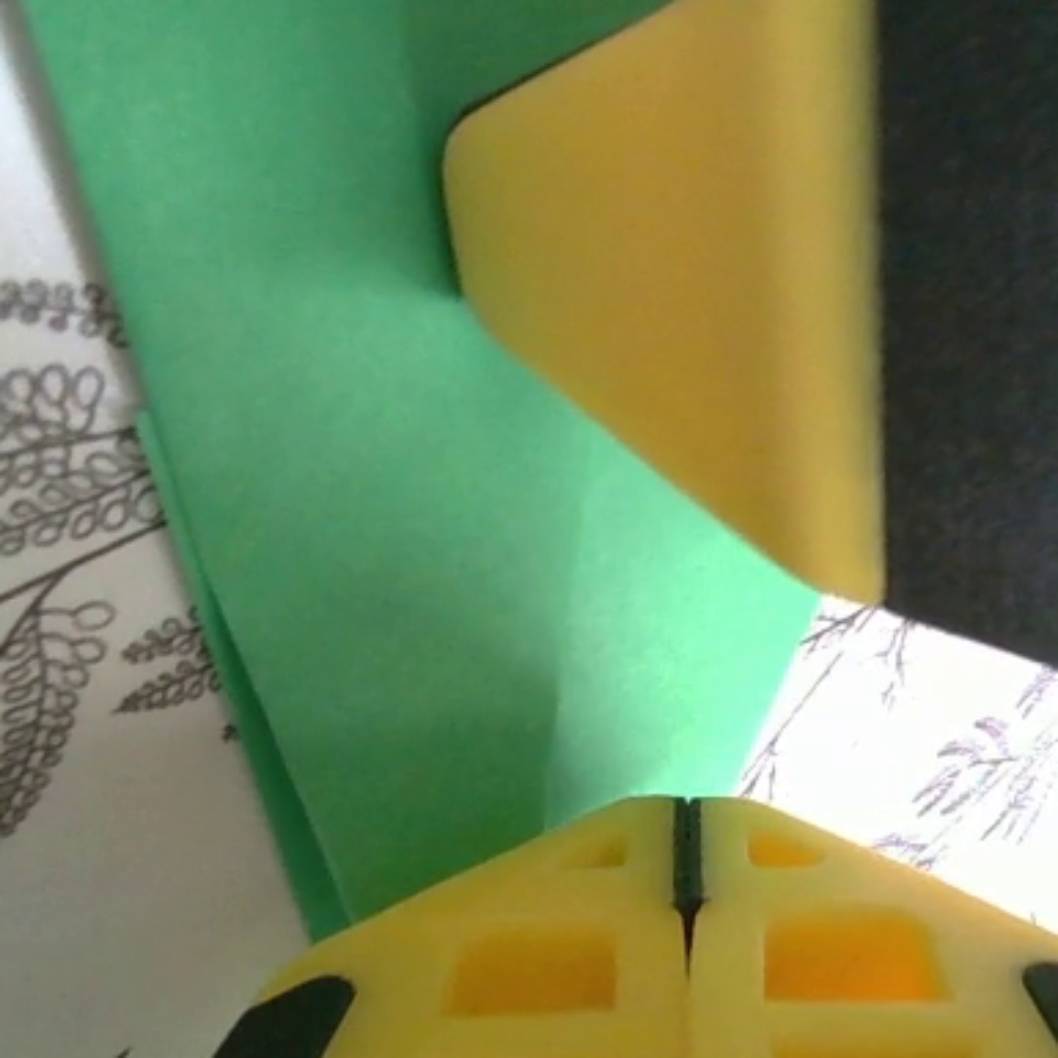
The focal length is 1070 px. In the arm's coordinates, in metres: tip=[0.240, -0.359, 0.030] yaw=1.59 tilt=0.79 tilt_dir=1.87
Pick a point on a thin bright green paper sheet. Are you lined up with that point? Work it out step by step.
Thin bright green paper sheet: pixel (482, 633)
Going straight down, the gripper lands at: (591, 791)
Error right in the picture ~ -0.012 m
Error up in the picture ~ 0.020 m
Picture right, in the arm's axes = (cos(yaw), sin(yaw)) = (cos(1.59), sin(1.59)) = (-0.019, 1.000)
Picture up, in the arm's axes = (-sin(yaw), cos(yaw)) = (-1.000, -0.019)
Move = error right * picture right + error up * picture up = -0.012 * (-0.019, 1.000) + 0.020 * (-1.000, -0.019) = (-0.020, -0.012) m
New position = tip + move = (0.240, -0.359) + (-0.020, -0.012) = (0.220, -0.371) m
Distance to move = sqrt((-0.020)**2 + (-0.012)**2) = 0.023 m
Lined up (within 0.02 m)? 0.023 >= 0.02, so no
